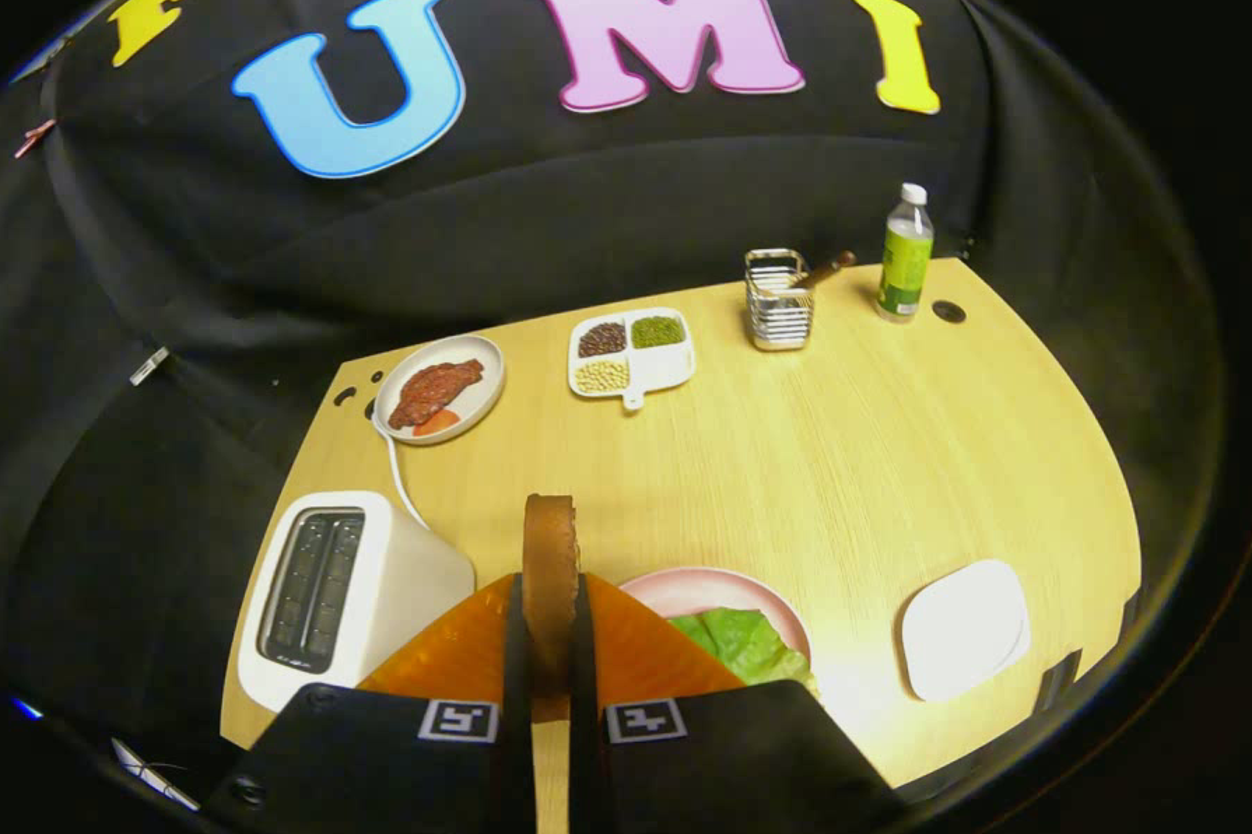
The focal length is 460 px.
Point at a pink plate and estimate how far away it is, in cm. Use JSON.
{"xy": [693, 585], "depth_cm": 33.7}
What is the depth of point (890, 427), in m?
0.391
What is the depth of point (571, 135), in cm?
49.8
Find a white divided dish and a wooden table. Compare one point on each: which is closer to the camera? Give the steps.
White divided dish: pixel (631, 354), depth ≈ 56.7 cm
Wooden table: pixel (840, 455), depth ≈ 39.5 cm
Comparison: 39.5 < 56.7
Closer: wooden table
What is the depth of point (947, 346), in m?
0.426
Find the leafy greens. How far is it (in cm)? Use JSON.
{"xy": [747, 644], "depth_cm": 27.2}
